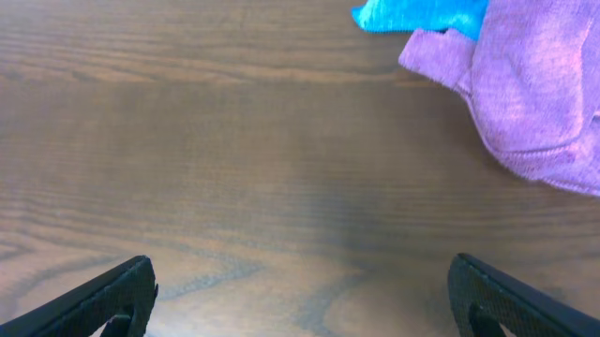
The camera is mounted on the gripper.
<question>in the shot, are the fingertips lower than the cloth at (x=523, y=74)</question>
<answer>Yes.</answer>
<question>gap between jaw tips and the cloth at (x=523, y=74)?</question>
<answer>229 millimeters.</answer>
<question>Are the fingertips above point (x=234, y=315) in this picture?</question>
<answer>Yes.</answer>
